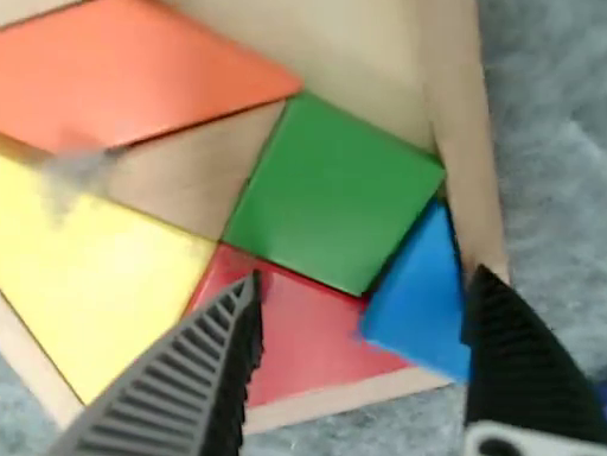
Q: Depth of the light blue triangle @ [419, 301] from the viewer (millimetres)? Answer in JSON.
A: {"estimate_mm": 121}
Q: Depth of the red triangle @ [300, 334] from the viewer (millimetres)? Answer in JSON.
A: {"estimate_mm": 131}
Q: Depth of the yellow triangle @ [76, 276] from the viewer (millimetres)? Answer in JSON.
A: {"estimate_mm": 123}
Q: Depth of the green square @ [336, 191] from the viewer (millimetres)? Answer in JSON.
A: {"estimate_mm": 112}
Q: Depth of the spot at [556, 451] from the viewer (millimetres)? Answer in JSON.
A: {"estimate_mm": 72}
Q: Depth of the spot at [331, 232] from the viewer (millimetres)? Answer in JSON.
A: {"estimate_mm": 117}
